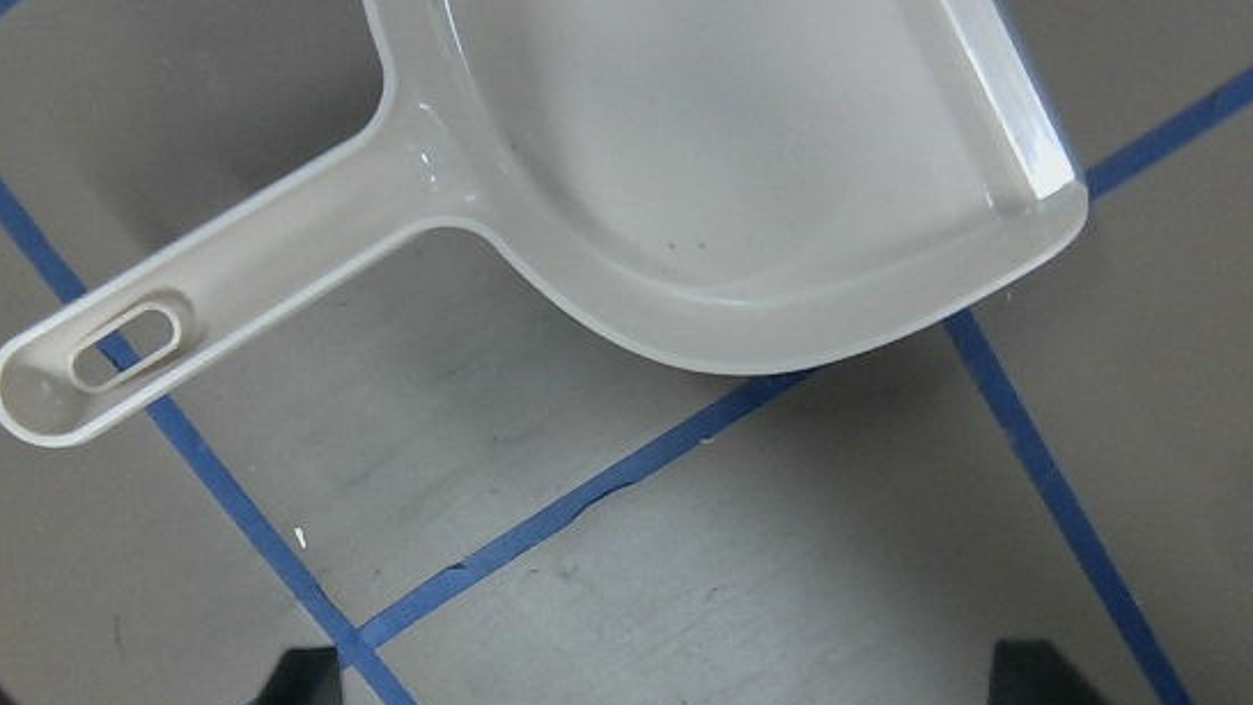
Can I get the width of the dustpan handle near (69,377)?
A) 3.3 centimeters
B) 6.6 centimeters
A)
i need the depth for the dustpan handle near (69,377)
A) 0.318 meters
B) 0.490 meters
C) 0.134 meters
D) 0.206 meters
A)
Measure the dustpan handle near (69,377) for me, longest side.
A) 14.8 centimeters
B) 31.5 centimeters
A)
